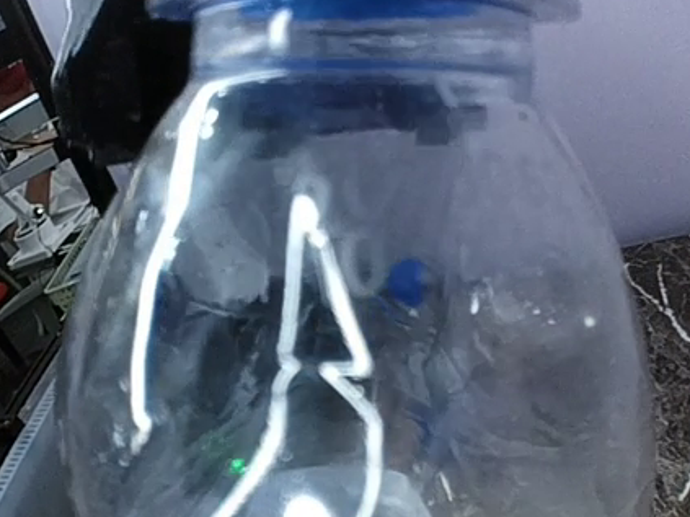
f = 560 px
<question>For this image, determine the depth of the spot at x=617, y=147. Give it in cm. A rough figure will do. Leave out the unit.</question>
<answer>64</answer>
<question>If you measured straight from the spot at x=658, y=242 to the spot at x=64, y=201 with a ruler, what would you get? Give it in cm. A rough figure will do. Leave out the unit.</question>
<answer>135</answer>
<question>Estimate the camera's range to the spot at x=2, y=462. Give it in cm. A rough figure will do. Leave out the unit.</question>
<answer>67</answer>
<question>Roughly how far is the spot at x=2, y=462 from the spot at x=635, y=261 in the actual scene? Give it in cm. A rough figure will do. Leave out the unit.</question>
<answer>91</answer>
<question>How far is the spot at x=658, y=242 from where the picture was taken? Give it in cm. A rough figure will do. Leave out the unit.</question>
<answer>65</answer>
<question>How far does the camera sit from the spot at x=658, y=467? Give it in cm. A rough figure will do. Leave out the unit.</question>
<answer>41</answer>
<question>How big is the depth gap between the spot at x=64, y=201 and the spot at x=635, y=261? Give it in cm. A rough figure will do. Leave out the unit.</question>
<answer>72</answer>
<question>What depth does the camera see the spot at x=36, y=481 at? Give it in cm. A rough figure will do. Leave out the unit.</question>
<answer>62</answer>
